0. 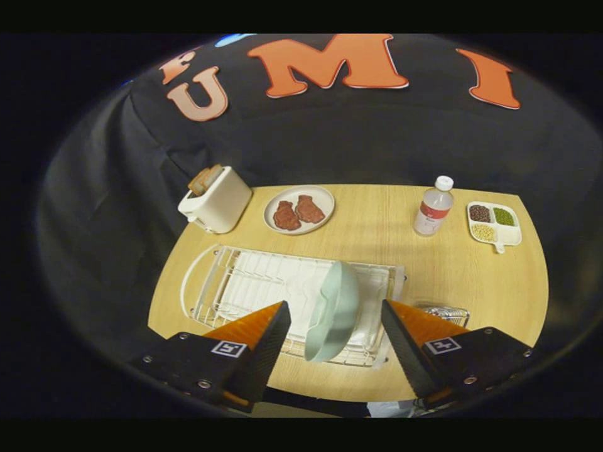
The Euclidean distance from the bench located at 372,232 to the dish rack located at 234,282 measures 404 millimeters.
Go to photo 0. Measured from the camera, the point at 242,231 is 612 millimeters away.
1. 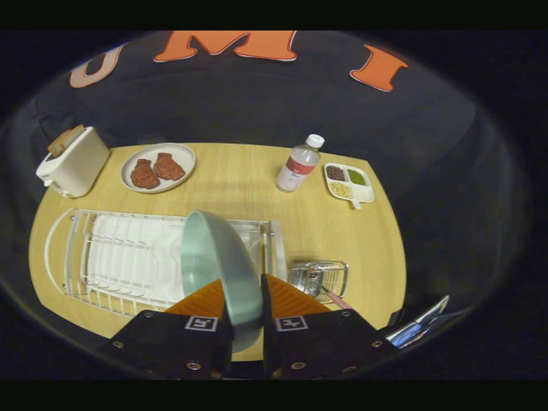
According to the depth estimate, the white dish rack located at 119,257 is 257 millimeters from the camera.
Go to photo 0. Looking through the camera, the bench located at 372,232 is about 475 millimeters away.
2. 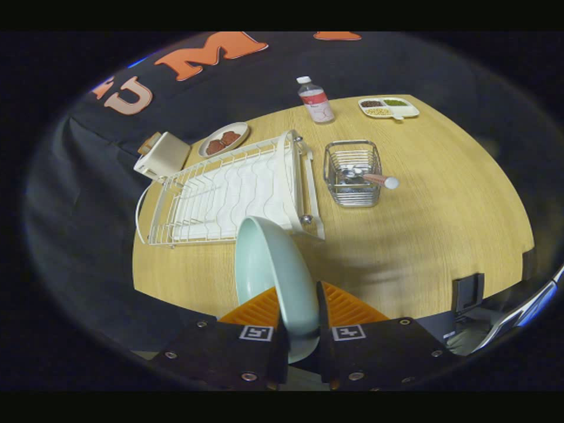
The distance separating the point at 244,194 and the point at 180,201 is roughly 294 millimeters.
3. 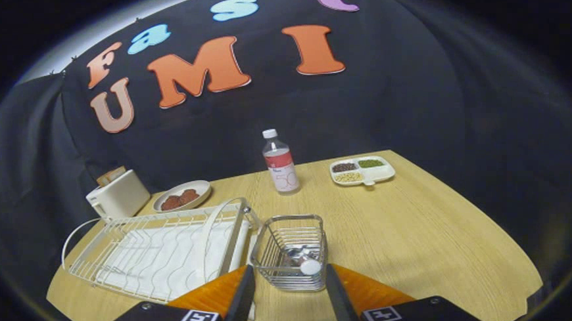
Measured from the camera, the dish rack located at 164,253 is 356 millimeters away.
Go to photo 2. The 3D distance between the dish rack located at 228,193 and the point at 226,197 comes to 13 millimeters.
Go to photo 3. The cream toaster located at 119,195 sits 524 millimeters from the camera.
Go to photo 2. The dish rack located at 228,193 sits 485 millimeters from the camera.
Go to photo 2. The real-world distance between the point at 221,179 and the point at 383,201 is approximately 445 millimeters.
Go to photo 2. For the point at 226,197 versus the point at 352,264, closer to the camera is the point at 352,264.
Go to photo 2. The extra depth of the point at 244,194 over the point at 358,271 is 183 millimeters.
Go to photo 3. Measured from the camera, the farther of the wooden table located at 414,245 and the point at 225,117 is the point at 225,117.
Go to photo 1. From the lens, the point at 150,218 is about 323 millimeters away.
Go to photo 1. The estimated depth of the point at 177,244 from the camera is 321 millimeters.
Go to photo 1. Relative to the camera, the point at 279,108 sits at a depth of 486 millimeters.
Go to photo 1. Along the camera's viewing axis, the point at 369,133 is 583 millimeters out.
